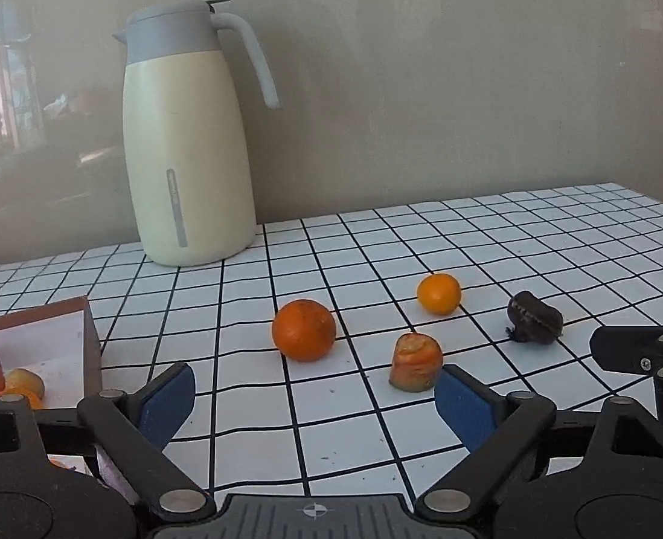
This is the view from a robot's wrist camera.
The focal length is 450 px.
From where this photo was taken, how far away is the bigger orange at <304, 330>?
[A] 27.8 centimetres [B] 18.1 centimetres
A
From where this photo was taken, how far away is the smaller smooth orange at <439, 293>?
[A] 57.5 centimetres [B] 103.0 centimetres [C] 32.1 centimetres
C
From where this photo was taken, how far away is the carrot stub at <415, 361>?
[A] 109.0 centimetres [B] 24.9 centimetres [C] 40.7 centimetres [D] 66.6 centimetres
B
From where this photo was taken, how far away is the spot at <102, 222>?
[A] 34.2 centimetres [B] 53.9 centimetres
B
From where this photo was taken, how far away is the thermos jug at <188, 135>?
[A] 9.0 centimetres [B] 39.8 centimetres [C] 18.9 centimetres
B
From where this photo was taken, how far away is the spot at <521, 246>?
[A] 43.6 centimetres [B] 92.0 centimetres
A
